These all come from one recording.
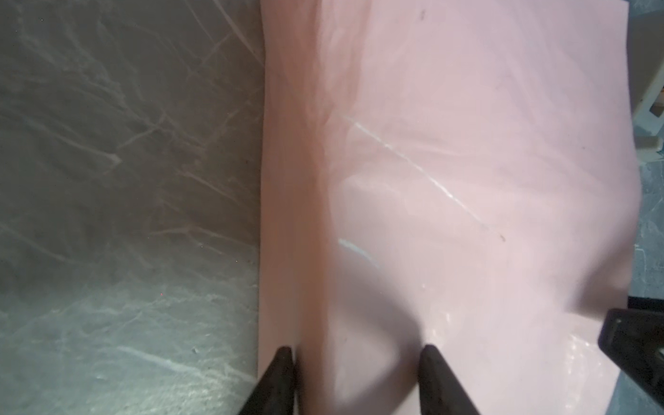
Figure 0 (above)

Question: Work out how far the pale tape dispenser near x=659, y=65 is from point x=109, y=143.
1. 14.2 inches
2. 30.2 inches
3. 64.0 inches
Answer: 1

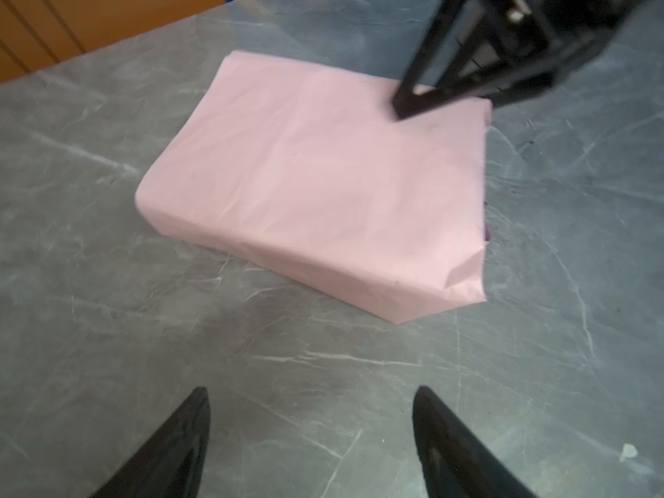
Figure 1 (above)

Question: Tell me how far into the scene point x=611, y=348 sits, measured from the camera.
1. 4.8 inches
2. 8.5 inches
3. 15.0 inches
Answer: 2

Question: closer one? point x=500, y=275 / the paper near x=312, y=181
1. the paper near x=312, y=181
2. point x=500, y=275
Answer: 1

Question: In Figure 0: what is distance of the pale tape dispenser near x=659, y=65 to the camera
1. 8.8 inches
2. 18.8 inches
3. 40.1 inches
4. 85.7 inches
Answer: 1

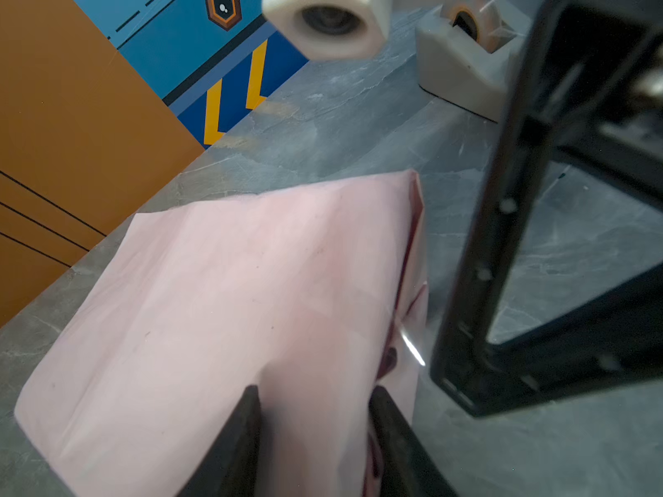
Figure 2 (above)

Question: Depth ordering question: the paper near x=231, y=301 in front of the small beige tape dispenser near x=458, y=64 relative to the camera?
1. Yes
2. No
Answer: 1

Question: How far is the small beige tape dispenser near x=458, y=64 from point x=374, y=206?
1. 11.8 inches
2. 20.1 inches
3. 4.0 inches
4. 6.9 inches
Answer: 4

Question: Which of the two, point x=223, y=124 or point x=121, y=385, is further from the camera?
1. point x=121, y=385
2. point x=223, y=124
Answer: 2

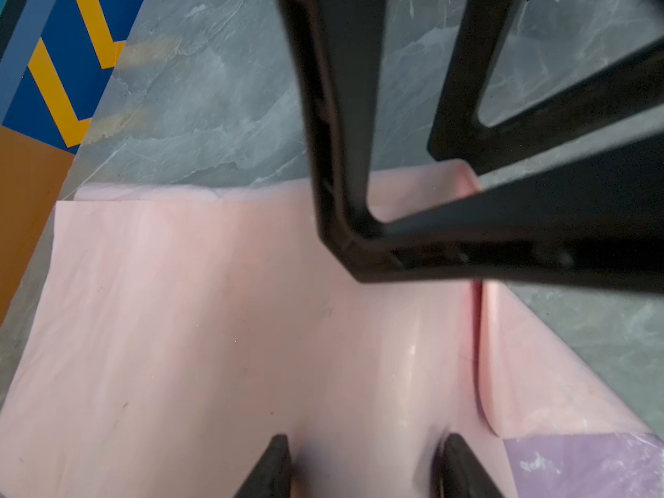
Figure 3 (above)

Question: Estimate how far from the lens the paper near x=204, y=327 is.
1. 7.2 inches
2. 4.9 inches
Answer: 2

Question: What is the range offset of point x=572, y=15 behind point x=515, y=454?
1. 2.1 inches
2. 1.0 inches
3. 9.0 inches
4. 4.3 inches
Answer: 2

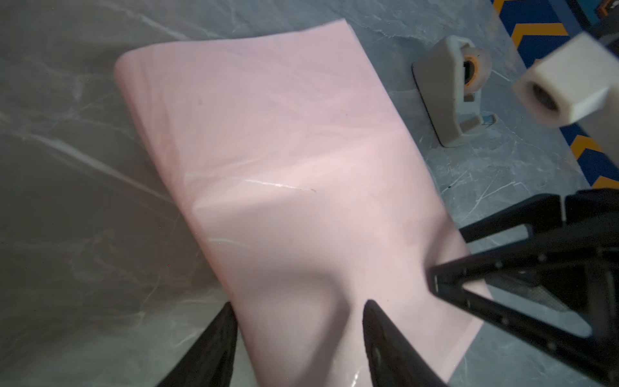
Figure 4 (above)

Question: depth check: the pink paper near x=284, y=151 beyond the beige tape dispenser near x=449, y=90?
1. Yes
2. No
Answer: 2

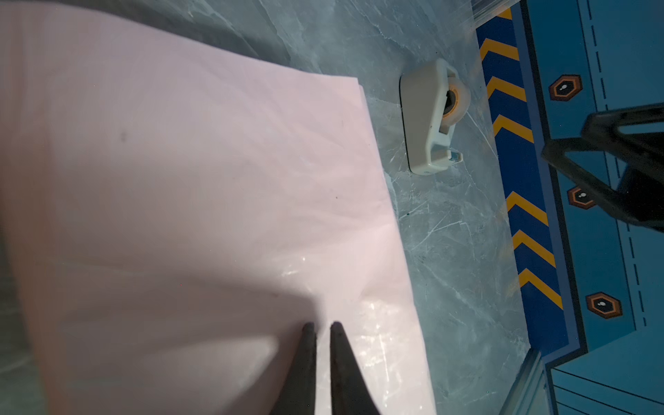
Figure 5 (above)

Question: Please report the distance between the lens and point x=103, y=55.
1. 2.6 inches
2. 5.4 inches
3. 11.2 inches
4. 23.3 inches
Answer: 1

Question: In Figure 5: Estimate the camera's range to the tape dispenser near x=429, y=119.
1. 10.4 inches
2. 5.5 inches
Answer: 1

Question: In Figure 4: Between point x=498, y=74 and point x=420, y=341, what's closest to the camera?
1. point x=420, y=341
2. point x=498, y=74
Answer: 1

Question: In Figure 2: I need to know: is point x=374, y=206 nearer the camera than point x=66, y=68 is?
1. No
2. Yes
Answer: 2

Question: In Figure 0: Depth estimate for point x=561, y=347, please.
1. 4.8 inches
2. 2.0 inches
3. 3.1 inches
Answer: 1

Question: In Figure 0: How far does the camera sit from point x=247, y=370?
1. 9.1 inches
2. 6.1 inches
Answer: 2

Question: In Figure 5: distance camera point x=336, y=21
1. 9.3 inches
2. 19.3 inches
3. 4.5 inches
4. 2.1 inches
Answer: 1

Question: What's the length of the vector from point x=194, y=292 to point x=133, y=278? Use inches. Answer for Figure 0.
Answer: 0.9 inches

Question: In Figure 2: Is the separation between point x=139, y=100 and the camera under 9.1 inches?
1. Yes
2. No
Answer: 2

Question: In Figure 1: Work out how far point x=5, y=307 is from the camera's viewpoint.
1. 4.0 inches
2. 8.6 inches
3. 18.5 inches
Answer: 2

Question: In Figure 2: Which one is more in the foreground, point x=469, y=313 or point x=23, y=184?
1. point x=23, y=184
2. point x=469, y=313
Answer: 2

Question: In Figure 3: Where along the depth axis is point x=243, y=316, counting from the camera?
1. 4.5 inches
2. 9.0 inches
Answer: 1

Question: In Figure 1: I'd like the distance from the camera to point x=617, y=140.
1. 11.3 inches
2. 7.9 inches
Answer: 1

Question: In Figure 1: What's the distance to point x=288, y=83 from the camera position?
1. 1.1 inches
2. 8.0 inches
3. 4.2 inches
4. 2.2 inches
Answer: 2

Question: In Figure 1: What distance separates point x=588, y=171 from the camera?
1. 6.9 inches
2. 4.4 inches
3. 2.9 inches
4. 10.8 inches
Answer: 4

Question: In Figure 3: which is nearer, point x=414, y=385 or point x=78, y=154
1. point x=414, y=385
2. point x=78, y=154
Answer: 1

